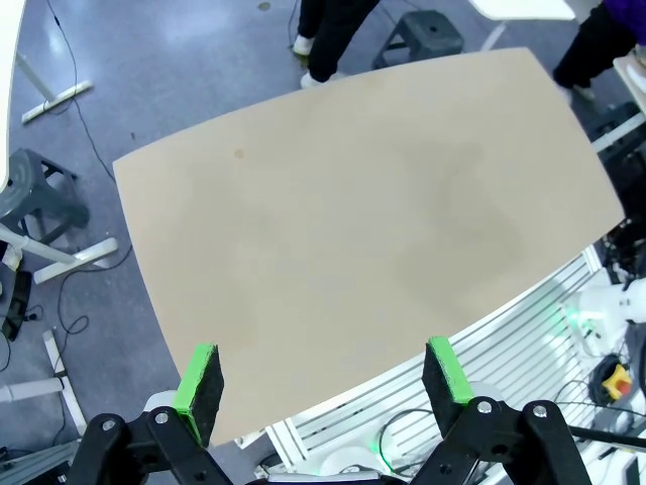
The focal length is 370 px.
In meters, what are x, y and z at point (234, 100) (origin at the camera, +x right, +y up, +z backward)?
(-0.441, 0.754, -1.726)

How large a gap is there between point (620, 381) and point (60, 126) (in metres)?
2.71

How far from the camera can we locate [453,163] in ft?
2.48

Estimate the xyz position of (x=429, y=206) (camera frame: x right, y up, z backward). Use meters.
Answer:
(0.222, 0.087, -0.727)

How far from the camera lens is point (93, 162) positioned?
1.57m

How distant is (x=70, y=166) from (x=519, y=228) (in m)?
1.97

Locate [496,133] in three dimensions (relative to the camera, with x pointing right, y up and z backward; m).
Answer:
(0.426, 0.280, -0.793)

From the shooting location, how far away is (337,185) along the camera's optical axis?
71.4 cm

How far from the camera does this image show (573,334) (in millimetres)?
844

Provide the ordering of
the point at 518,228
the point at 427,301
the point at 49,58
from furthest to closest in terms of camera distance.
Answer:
the point at 49,58, the point at 518,228, the point at 427,301

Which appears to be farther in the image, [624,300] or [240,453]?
[240,453]

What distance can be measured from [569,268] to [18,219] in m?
1.98

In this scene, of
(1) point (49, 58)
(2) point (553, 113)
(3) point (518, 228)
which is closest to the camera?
(3) point (518, 228)

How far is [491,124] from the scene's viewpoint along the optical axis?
798 millimetres

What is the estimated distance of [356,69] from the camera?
185.4 centimetres

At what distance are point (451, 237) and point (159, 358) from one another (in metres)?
1.27

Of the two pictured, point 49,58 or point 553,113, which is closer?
point 553,113

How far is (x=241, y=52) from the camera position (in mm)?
1805

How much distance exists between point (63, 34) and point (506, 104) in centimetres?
266.4

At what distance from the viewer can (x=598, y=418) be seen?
80.6 cm

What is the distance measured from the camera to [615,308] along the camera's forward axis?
2.368 feet

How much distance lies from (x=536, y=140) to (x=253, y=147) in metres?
0.71
